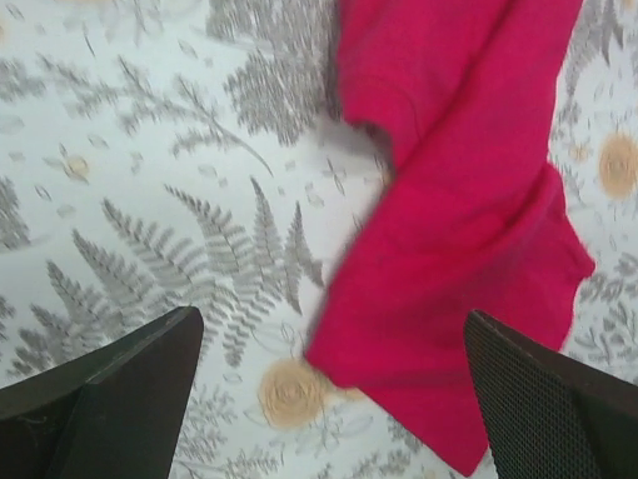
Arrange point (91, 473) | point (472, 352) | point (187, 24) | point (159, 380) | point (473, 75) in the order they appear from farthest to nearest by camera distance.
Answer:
point (473, 75) > point (187, 24) > point (472, 352) > point (159, 380) > point (91, 473)

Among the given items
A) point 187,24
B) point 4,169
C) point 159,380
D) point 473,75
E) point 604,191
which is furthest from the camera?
point 604,191

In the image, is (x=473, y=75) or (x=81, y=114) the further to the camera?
(x=473, y=75)

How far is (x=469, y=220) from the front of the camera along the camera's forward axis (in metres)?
0.288

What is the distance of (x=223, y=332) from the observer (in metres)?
0.255

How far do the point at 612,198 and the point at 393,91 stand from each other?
216 mm

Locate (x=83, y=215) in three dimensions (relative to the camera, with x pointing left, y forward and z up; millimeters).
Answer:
(109, 229, 11)

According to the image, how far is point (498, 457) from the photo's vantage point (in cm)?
11.5

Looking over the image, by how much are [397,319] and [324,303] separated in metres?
0.044

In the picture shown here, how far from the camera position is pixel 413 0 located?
24.2cm

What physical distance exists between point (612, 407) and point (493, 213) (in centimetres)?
23.1

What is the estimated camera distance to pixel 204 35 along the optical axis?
0.246 metres

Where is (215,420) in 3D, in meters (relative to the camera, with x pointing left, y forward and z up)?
(0.054, 0.256, -0.096)

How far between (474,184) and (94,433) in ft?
0.789

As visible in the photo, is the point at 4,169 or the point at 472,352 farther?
the point at 4,169

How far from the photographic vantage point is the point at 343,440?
284 millimetres

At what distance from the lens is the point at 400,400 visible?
0.957 feet

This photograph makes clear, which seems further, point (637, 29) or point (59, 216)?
point (637, 29)

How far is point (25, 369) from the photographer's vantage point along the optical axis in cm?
22.3

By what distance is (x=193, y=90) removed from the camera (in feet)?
0.804

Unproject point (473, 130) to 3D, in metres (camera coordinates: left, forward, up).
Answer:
(-0.085, 0.270, 0.060)

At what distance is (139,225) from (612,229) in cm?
32.9

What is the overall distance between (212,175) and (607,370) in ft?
1.076
